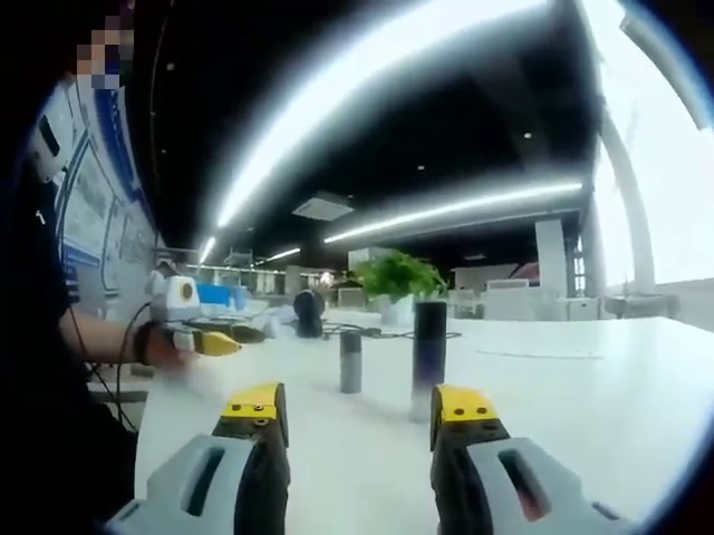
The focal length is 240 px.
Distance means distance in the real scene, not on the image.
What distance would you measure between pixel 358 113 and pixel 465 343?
2.488 metres

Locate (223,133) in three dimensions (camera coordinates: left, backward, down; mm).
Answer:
(1758, -2090, -1737)

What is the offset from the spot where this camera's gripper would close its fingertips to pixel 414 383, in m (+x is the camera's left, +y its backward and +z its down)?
(-0.035, -0.086, 0.053)

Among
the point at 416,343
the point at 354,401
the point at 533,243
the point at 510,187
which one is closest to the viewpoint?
the point at 416,343

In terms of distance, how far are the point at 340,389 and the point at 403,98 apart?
8.297 ft

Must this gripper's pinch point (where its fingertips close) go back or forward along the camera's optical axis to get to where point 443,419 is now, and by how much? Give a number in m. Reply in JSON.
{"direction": "back", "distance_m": 0.056}

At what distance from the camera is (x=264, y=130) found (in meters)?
2.225

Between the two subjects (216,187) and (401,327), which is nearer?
(401,327)

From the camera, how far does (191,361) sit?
309 mm

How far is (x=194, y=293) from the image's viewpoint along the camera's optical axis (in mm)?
292

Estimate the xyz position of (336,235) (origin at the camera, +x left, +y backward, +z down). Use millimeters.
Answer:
(716, -5297, -901)

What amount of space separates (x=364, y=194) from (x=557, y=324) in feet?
11.975

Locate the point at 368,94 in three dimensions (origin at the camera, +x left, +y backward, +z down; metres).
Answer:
(-0.008, -1.824, -1.788)

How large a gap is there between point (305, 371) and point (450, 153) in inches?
124.15

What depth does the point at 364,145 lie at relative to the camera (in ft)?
8.734

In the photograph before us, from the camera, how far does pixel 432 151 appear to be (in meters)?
2.688

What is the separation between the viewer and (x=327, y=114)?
2099 millimetres

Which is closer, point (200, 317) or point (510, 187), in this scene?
point (200, 317)

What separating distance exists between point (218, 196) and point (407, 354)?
4444 mm

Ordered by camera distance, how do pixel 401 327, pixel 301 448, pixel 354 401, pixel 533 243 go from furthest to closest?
pixel 533 243 → pixel 401 327 → pixel 354 401 → pixel 301 448

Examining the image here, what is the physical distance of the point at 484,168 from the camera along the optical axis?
2.891m

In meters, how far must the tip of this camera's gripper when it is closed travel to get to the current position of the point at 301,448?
0.111

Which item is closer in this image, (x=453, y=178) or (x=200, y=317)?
(x=200, y=317)

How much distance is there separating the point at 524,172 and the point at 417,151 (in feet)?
5.704

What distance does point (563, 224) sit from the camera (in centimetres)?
386.8

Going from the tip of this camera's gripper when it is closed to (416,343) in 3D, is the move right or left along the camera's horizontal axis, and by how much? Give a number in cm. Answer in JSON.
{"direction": "right", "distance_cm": 3.5}

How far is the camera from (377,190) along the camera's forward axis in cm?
375.1
